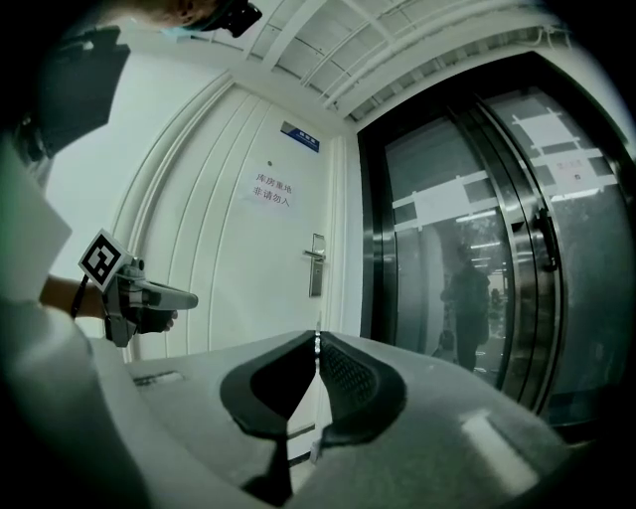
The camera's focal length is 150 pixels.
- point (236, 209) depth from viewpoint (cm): 56
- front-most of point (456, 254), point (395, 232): point (456, 254)
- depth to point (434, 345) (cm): 61
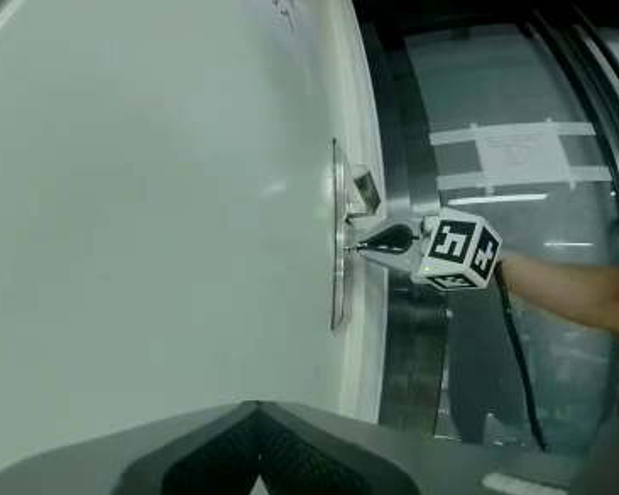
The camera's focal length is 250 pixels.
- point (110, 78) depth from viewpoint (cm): 10
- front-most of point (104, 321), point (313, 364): point (104, 321)
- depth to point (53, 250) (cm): 7
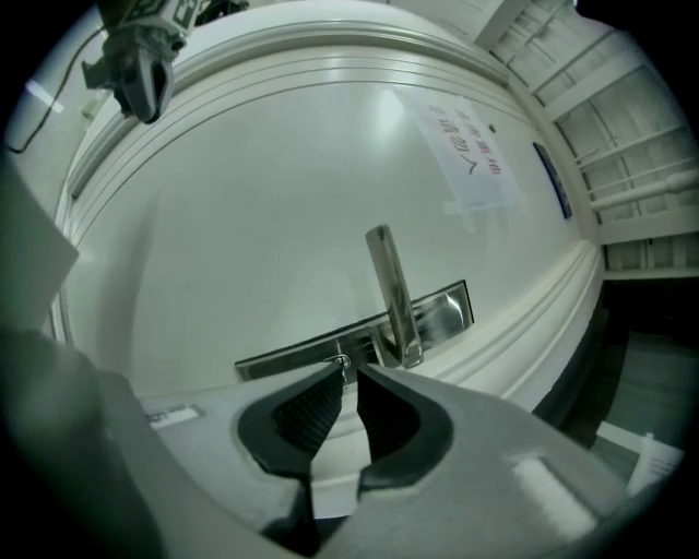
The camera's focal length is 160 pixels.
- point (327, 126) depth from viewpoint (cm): 20
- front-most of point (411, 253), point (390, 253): point (390, 253)
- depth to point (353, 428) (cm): 16
